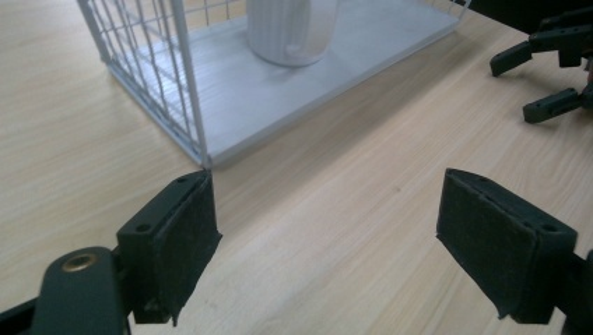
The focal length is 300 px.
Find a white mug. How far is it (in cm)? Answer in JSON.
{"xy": [291, 24], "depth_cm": 24.8}
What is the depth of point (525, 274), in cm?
6.5
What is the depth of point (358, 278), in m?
0.181
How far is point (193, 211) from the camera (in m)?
0.082
